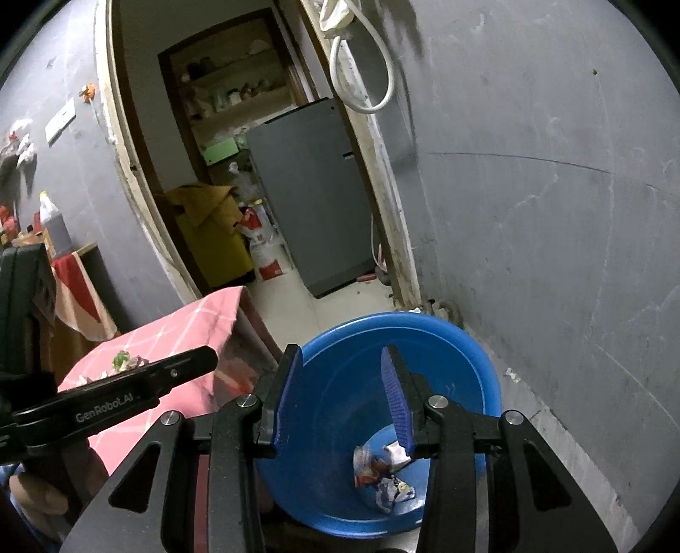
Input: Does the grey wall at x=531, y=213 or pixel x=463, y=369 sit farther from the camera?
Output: grey wall at x=531, y=213
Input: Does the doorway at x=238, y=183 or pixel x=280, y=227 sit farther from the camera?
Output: doorway at x=238, y=183
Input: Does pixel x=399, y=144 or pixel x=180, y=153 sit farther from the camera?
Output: pixel x=180, y=153
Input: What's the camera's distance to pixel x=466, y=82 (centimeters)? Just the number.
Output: 35.8
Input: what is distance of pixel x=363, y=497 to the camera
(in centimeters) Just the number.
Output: 33.1
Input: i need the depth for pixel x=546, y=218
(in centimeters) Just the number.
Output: 34.3
